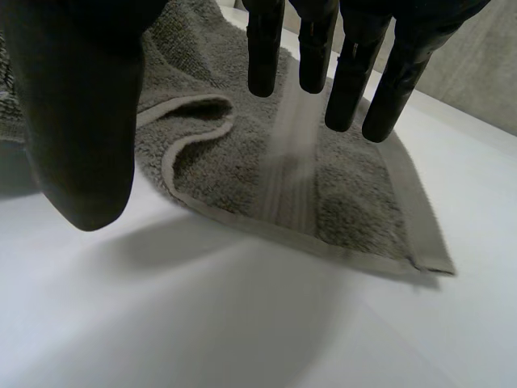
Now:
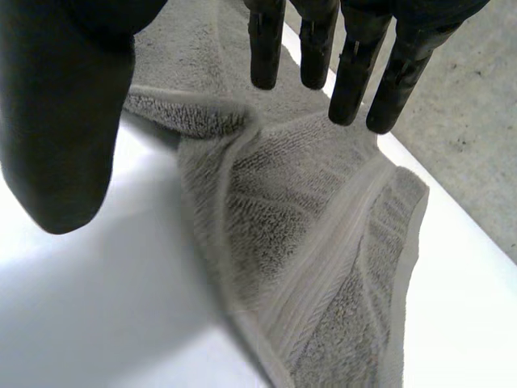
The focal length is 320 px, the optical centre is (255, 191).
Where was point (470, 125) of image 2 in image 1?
out of view
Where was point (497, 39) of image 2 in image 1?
out of view
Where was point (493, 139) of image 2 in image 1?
out of view
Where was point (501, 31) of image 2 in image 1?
out of view
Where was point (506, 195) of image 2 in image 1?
out of view
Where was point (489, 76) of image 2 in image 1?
out of view
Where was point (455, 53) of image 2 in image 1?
out of view
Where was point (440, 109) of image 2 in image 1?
out of view
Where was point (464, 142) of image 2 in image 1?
out of view
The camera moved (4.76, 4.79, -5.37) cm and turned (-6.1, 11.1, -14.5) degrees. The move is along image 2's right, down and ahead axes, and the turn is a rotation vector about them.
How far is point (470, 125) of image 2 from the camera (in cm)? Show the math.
Same point in image 1: out of view, so can't triangulate
Estimated depth: about 55.2 cm
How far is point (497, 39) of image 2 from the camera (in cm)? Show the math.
Same point in image 1: out of view, so can't triangulate
Estimated depth: about 51.2 cm
